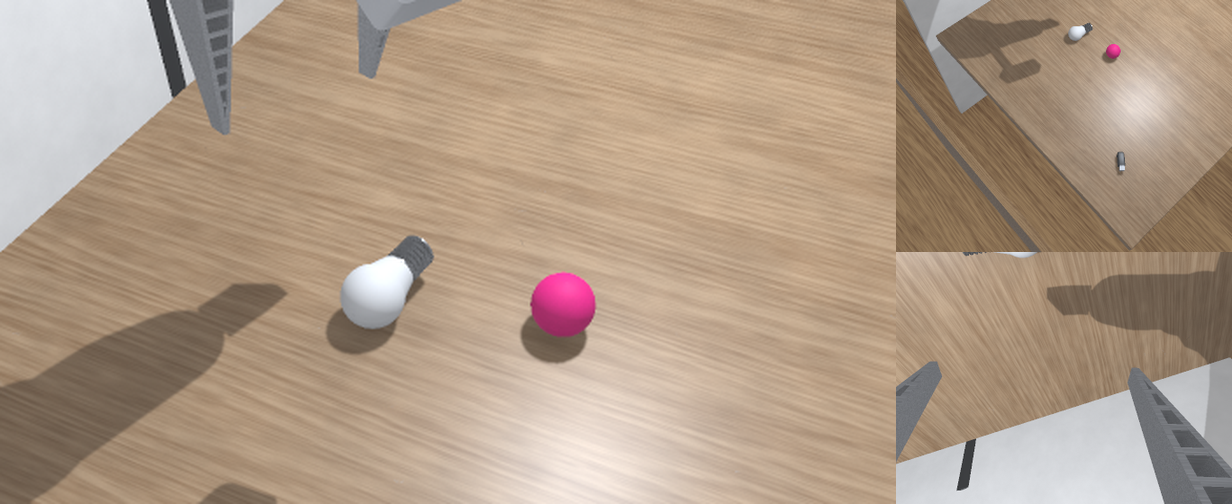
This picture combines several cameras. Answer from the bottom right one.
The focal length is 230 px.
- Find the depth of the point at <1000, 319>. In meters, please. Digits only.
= 0.261
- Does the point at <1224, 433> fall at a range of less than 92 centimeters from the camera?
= yes
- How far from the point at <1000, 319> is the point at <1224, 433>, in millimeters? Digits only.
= 412
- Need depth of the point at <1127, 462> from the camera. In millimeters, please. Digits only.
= 427
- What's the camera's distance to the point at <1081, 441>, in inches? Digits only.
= 18.8
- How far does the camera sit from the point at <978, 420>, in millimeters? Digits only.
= 375
